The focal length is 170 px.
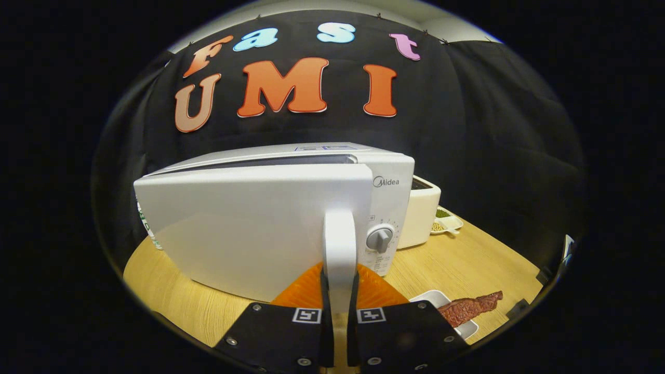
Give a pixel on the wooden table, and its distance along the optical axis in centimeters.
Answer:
(467, 259), 28.0 centimeters

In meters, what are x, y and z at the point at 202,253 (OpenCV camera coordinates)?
(-0.166, 0.084, 0.147)

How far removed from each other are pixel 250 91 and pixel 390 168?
64.4 cm

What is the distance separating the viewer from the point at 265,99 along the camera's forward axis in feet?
1.640

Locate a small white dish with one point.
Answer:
(434, 298)

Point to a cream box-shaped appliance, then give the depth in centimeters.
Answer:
(421, 210), 30.6 centimeters

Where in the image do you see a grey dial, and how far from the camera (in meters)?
[380, 239], 0.191 meters

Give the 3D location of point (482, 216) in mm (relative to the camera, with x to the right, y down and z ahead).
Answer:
(806, 147, 681)

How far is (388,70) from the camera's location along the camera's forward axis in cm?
51.2

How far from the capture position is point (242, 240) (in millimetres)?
136

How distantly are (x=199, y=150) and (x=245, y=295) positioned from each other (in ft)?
2.233

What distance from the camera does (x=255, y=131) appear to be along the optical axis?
1.794 feet

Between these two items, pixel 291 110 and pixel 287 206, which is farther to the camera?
pixel 291 110

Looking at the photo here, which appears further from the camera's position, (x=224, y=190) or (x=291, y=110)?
(x=291, y=110)

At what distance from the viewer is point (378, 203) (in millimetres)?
180

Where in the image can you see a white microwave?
[387,181]

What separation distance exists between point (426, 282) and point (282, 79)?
0.807 meters

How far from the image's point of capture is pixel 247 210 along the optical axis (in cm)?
12.3

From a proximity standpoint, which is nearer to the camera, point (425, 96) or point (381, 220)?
point (381, 220)

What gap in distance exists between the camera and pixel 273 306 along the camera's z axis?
0.066 metres

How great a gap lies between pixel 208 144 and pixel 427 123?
3.145 ft

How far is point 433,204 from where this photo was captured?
30.4cm
